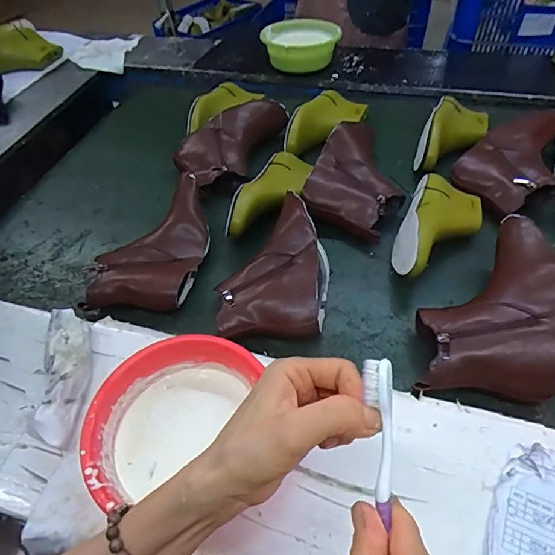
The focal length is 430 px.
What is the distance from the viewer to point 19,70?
3.575ft

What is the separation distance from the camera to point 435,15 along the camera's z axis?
82.61 inches

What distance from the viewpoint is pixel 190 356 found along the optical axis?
49.3 centimetres

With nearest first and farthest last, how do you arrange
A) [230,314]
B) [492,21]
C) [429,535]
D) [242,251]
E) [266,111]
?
1. [429,535]
2. [230,314]
3. [242,251]
4. [266,111]
5. [492,21]

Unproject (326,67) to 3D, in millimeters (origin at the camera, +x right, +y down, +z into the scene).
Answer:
(121, -517, 1060)

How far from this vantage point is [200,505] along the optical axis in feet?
0.872

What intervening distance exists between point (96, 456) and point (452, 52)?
4.009 feet

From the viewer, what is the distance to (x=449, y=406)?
19.32 inches

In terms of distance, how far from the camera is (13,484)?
0.469 m

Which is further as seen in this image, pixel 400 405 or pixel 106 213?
pixel 106 213

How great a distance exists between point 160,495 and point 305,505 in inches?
8.24

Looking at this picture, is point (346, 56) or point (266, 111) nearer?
point (266, 111)

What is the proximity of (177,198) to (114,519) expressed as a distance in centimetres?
51.1

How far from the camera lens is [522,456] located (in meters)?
0.446

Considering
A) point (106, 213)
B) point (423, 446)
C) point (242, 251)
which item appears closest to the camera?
point (423, 446)

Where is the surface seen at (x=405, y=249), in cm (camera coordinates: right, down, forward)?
(18.5, -4.1, 62.5)

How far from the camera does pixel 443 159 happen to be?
0.792 meters

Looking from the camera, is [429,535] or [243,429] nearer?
[243,429]

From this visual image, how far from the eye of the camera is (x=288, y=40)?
106.8cm

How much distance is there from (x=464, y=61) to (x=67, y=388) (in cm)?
116.9

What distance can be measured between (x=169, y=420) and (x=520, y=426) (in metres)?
0.383

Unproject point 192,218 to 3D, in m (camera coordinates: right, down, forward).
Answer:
(-0.139, -0.097, 0.703)

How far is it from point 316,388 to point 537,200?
2.066 ft
